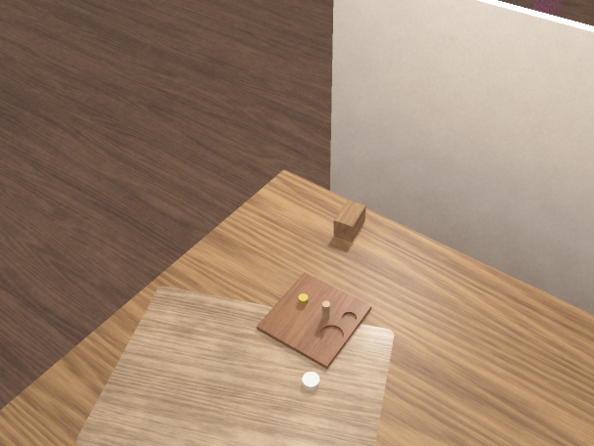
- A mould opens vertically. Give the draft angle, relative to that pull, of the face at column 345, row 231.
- around 0 degrees
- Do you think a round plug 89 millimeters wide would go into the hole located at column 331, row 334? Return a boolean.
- false
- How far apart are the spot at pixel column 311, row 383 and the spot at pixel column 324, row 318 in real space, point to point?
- around 130 millimeters
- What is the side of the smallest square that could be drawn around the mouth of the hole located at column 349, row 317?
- around 26 millimeters
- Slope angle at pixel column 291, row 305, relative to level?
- around 0 degrees
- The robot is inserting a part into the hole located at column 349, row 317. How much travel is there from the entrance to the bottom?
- around 6 millimeters
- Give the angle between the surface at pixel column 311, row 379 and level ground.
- around 1 degree
